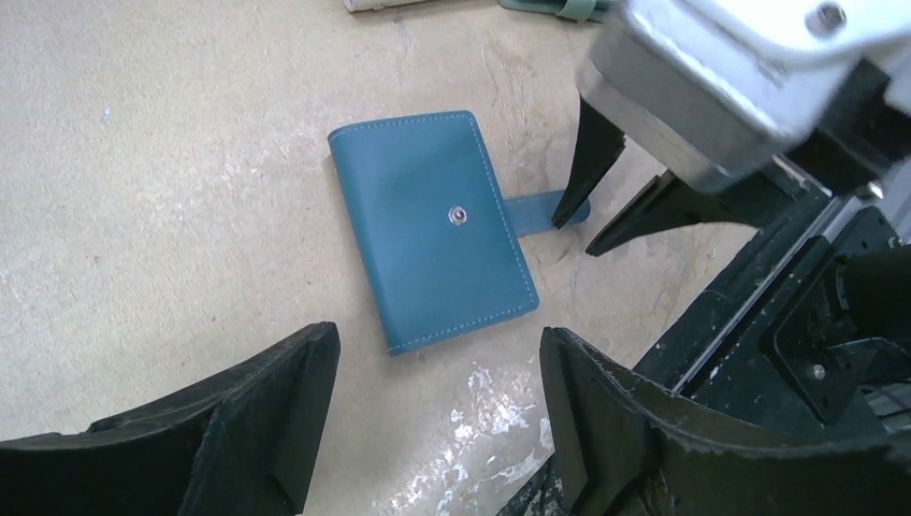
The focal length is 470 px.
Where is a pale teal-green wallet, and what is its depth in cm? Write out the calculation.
Position in the image: (437, 226)
Edge pixels: (428, 114), (490, 324)
Apparent size = sqrt((490 - 428)**2 + (324 - 114)**2) = 219 px
Real size ~ 10.4 cm
Depth = focal length * real size / apparent size = 470 * 10.4 / 219 = 22.3 cm
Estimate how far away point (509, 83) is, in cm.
28.1
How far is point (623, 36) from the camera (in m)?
0.09
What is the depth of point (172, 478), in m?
0.06
